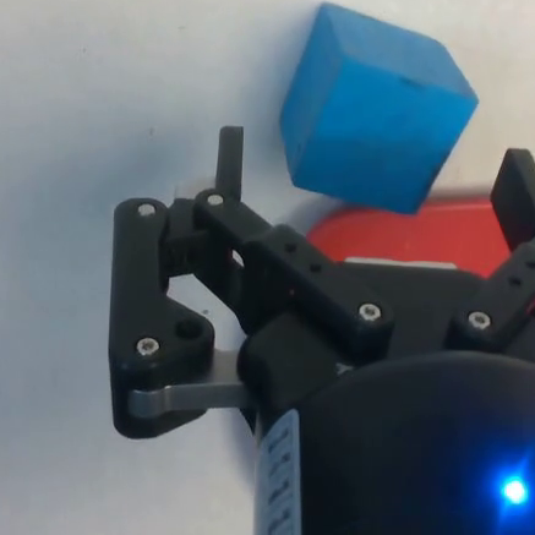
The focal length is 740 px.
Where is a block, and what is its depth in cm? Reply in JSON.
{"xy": [374, 107], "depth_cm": 24.0}
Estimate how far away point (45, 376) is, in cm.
37.8
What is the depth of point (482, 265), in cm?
35.0
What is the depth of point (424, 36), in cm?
27.8
